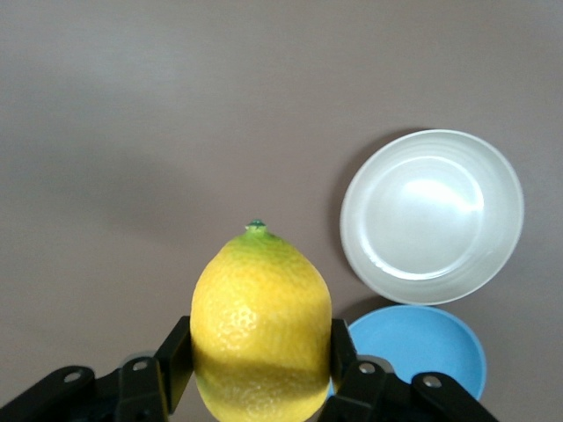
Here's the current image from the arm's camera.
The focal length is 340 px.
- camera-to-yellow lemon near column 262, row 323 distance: 11.9 centimetres
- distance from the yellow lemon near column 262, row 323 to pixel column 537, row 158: 40.7 centimetres
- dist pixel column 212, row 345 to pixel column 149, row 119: 32.1 centimetres
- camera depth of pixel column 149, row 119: 37.6 centimetres
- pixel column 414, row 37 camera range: 35.7 centimetres
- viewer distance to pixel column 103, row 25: 35.7 centimetres
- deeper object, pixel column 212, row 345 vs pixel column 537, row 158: pixel column 537, row 158
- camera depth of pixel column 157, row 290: 41.9 centimetres
